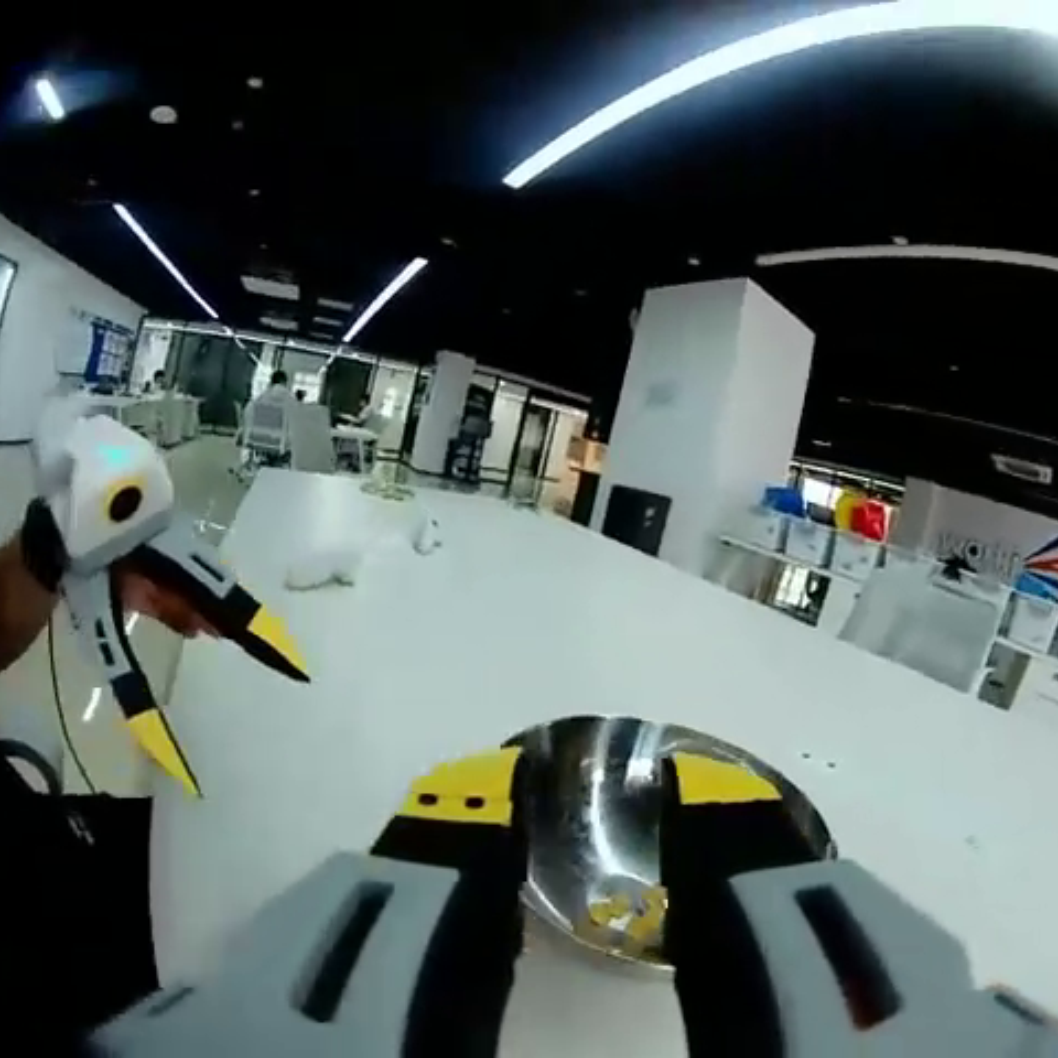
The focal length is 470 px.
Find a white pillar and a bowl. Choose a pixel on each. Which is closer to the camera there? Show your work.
White pillar: at (715, 422), depth ≈ 283.4 cm
Bowl: at (638, 735), depth ≈ 29.0 cm
Comparison: 29.0 < 283.4
Answer: bowl
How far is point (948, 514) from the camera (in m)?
6.12
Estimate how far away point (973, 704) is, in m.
0.66
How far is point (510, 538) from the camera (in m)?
1.24
